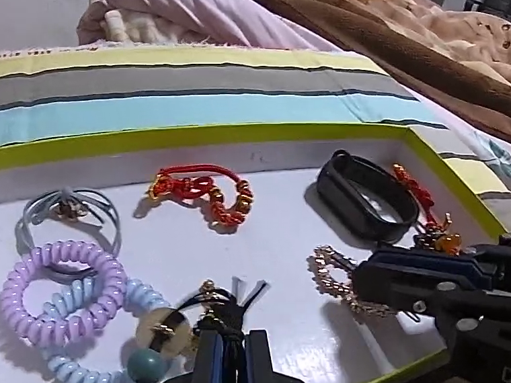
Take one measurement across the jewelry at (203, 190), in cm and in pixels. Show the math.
Real size ≈ 5.1 cm
Edges: (158, 172), (250, 209)
Size in the image = √((250 - 158)² + (209 - 172)²) = 99 px
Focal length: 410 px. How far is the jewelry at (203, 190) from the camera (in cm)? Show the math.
Depth = focal length × real size / size in the image = 410 × 5.1 / 99 = 21.1 cm
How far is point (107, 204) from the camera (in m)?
0.188
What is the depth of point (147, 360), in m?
0.133
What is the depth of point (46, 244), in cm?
16.7
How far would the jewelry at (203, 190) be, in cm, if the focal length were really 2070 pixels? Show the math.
Depth = focal length × real size / size in the image = 2070 × 5.1 / 99 = 106.6 cm
